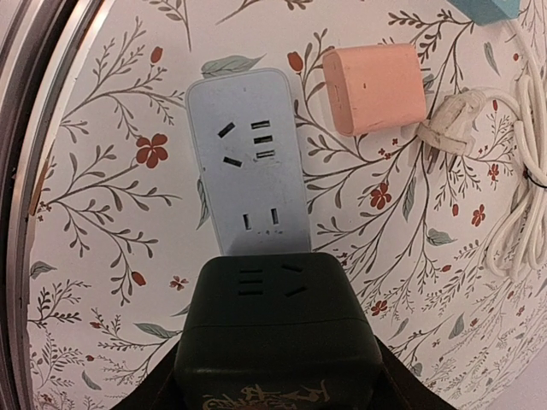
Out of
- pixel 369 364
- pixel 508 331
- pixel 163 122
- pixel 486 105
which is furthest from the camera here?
pixel 508 331

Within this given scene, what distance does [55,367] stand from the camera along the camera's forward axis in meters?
0.180

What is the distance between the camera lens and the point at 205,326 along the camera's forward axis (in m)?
0.076

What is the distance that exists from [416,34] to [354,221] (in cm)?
12.0

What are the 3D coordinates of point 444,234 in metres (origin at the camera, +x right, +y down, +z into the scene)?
(0.123, 0.023, 0.186)

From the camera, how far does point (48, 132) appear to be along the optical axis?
0.141 meters

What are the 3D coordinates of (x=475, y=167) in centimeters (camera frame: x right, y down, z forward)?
(14.2, -2.5, 17.2)

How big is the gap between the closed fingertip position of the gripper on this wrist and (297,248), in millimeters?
56

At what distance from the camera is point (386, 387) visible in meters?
0.065

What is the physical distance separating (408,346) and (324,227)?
0.156 metres

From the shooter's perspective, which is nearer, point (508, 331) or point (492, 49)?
point (492, 49)

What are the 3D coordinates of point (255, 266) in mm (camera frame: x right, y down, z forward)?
(-7, 23, 106)

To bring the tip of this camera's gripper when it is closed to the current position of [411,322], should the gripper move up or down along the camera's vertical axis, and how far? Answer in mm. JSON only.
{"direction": "down", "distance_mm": 47}

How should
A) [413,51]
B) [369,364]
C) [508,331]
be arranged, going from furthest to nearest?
[508,331] > [413,51] > [369,364]

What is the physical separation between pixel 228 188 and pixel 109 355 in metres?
0.175

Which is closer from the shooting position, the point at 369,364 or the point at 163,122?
the point at 369,364

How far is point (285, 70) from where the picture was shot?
0.137m

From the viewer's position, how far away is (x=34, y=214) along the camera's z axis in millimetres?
140

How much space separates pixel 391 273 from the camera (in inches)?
7.42

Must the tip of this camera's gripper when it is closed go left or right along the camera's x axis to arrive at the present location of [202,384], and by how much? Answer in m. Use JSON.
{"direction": "left", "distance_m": 0.020}

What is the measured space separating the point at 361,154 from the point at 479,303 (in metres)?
0.207

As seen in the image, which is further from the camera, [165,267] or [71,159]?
[165,267]

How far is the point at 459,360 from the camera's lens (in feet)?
0.833

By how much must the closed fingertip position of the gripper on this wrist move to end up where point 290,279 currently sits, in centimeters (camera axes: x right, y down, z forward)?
(0.4, -2.7, 0.3)

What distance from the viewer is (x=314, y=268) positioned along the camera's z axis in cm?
10.2

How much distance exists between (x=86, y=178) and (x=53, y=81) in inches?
2.70

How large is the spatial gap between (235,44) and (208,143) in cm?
5.5
